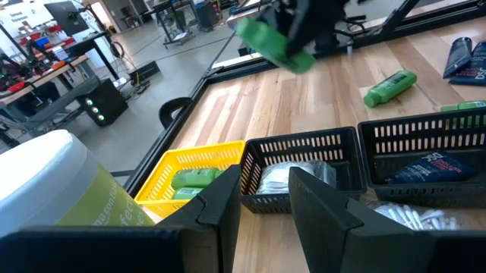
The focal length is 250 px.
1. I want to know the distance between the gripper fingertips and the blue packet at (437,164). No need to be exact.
27 centimeters.
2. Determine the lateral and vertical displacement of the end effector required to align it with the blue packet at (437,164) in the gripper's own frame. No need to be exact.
Right by 21 centimeters, down by 7 centimeters.
